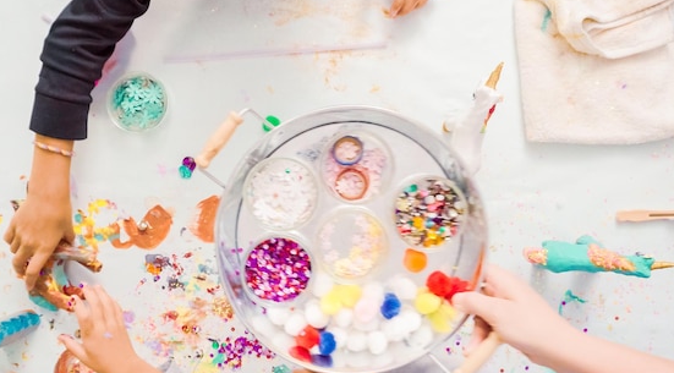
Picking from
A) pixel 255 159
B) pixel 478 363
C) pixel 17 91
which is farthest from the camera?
pixel 17 91

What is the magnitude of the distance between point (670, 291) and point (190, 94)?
81cm

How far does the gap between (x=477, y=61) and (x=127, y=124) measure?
54 cm

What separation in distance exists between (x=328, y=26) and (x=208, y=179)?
298 millimetres

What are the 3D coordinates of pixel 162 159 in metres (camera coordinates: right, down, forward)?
(-0.27, -0.04, 0.90)

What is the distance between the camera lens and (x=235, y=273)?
76 centimetres

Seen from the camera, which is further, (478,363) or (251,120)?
(251,120)

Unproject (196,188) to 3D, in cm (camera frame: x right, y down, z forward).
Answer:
(-21, 0, 90)

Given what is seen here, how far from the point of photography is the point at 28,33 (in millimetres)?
895

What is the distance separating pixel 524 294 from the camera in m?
0.66

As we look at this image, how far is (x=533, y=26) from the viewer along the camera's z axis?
3.05 feet

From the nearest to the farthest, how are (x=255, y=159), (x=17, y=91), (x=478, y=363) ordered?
(x=478, y=363), (x=255, y=159), (x=17, y=91)

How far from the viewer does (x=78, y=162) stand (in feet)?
2.95

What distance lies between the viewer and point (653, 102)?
93cm

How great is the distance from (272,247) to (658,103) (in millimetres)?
639

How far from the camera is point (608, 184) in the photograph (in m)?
0.94

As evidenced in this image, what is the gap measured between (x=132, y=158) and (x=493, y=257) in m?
0.57

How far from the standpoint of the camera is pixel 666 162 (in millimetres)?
953

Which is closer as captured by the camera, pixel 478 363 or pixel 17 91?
pixel 478 363

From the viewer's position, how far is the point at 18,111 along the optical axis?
90 centimetres

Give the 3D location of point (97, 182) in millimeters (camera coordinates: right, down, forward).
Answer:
(-363, -6, 899)

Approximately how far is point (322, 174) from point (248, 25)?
287 mm

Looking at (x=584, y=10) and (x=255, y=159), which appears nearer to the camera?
(x=255, y=159)
